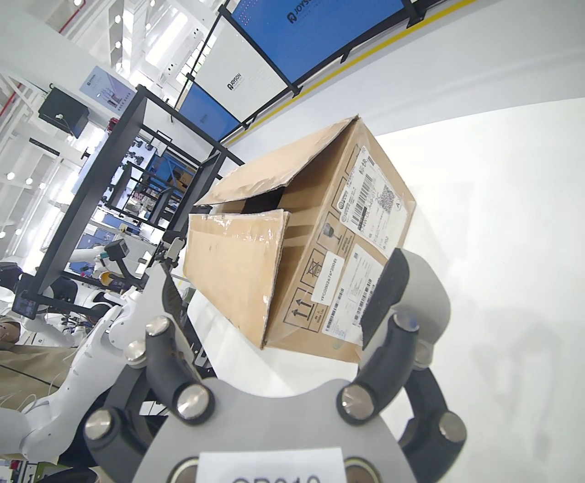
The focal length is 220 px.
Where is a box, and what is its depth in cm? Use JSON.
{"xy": [291, 252], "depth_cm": 21.4}
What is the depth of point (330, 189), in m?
0.212
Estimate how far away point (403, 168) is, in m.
0.345
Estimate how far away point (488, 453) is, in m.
0.163
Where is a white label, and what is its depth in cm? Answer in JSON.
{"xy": [362, 274], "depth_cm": 25.4}
